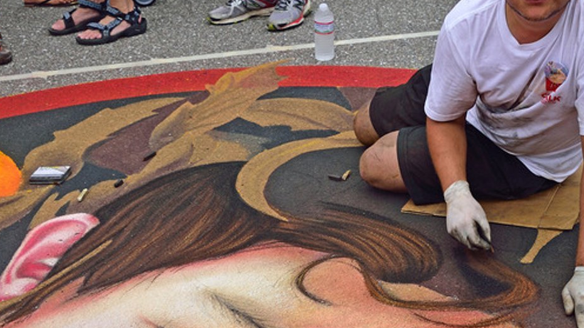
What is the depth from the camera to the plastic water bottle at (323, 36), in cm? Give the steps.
Opposite edges: (324, 2), (323, 62)
True size across the view ≈ 26.9 cm
Apparent size = sqrt((324 - 323)^2 + (62 - 2)^2) = 60 px
Focal length ≈ 920 px
Depth = focal length * true size / apparent size = 920 * 26.9 / 60 = 412.5 cm
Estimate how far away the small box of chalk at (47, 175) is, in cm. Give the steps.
Opposite edges: (30, 175), (69, 174)
True size across the view ≈ 13.9 cm
Apparent size = sqrt((69 - 30)^2 + (175 - 174)^2) = 39 px
Depth = focal length * true size / apparent size = 920 * 13.9 / 39 = 327.9 cm
